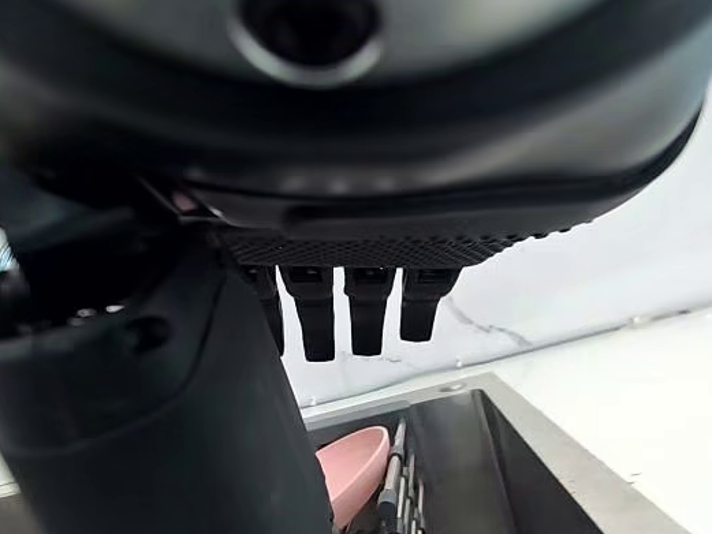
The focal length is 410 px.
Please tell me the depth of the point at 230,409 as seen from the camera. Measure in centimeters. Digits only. 6.1
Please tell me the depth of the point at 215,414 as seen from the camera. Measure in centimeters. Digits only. 5.9
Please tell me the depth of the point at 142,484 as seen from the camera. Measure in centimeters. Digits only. 5.4
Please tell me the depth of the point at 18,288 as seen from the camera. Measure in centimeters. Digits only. 5.6
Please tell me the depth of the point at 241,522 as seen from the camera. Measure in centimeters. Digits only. 6.2
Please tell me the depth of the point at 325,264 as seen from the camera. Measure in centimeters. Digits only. 9.1
